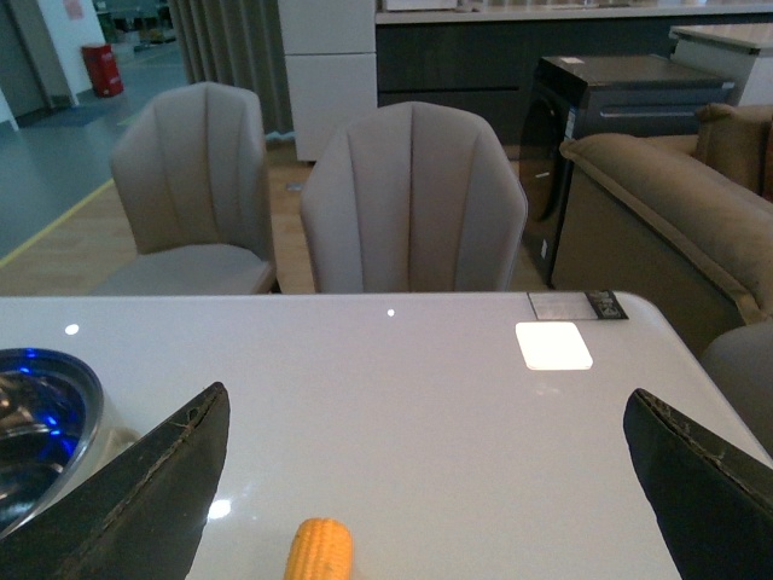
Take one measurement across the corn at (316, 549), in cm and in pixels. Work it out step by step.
True size ≈ 4.8 cm
Opposite edges: (291, 549), (352, 549)
Apparent size = 352 − 291 = 61 px
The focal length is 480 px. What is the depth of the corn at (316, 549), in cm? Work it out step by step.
Distance = focal length × true size / apparent size = 480 × 4.8 / 61 = 37.8 cm
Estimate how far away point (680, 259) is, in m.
1.174
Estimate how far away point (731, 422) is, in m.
0.556
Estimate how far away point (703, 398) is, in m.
0.590
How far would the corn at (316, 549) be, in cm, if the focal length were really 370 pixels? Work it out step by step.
Distance = focal length × true size / apparent size = 370 × 4.8 / 61 = 29.1 cm
